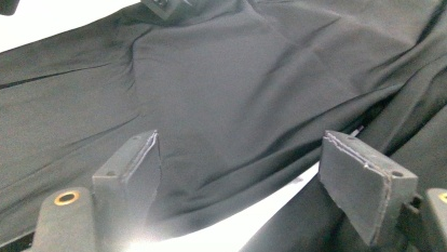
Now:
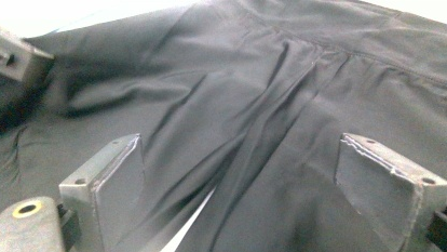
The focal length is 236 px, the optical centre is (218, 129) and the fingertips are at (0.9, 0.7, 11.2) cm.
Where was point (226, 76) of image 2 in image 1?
[360, 24]
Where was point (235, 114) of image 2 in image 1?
[371, 67]
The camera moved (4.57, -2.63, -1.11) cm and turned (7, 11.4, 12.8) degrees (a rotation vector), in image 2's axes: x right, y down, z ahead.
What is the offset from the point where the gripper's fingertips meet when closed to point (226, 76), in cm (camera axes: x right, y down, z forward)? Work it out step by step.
In image 1: (360, 24)
Lens distortion: small
Corrected for the turn = (360, 24) rotated by (-7, -11.4, -12.8) degrees = (278, 44)
Shift in x = 278 - 226 = 52 px
Pixels from centre = 278 - 218 = 60 px
Depth = (focal length × move right - pixels from centre × move ahead) / shift = (236 × 4.57 - 60 × (-1.11)) / 52 = (1078.52 - (-66.6)) / 52 = 1145.12 / 52 = 22.0 cm
Right of the camera = (x - centre x) × depth / focal length = (226 - 218) × 22.0 / 236 = 0.7 cm
Down from the camera = (y - centre y) × depth / focal length = (76 - 129) × 22.0 / 236 = -4.9 cm
Offset = (right, down, depth) - fingertips = (0.7, -4.9, 22.0) - (0.9, 0.7, 11.2) = (-0.2, -5.6, 10.8) cm
Would closing now pinch that exact spot? no
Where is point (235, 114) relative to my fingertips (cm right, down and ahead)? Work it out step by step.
In image 1: (371, 67)
Lens distortion: small
Corrected for the turn = (371, 67) rotated by (-7, -11.4, -12.8) degrees = (296, 78)
Shift in x = 296 - 235 = 61 px
Pixels from centre = 296 - 218 = 78 px
Depth = (focal length × move right - pixels from centre × move ahead) / shift = (236 × 4.57 - 78 × (-1.11)) / 61 = (1078.52 - (-86.58)) / 61 = 1165.1 / 61 = 19.1 cm
Right of the camera = (x - centre x) × depth / focal length = (235 - 218) × 19.1 / 236 = 1.4 cm
Down from the camera = (y - centre y) × depth / focal length = (114 - 129) × 19.1 / 236 = -1.2 cm
Offset = (right, down, depth) - fingertips = (1.4, -1.2, 19.1) - (0.9, 0.7, 11.2) = (0.5, -1.9, 7.9) cm
Would closing now pinch that exact spot? no
